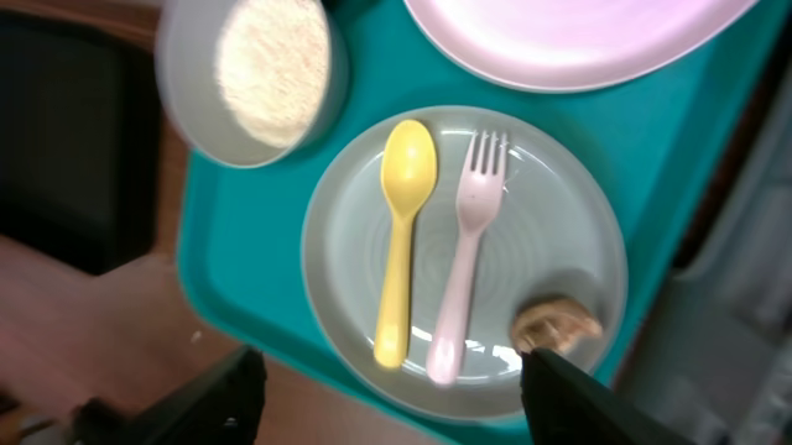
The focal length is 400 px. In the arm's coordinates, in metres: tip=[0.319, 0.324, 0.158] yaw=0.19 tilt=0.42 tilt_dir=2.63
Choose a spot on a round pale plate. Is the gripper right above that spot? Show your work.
Round pale plate: pixel (551, 251)
Going straight down, the gripper lands at: (477, 240)
Gap right in the image ~ 0.041 m
Gap up in the image ~ -0.003 m
Image right, in the arm's axes = (cos(yaw), sin(yaw)) = (cos(0.19), sin(0.19)) = (0.982, 0.189)
Image up, in the arm's axes = (-sin(yaw), cos(yaw)) = (-0.189, 0.982)
Move = gap right * image right + gap up * image up = 0.041 * (0.982, 0.189) + (-0.003) * (-0.189, 0.982) = (0.041, 0.005) m
Target = tip + move = (0.319, 0.324) + (0.041, 0.005) = (0.360, 0.329) m
Distance to move = sqrt(0.041**2 + 0.005**2) = 0.041 m
Lined up (within 0.02 m)? 0.041 >= 0.02, so no
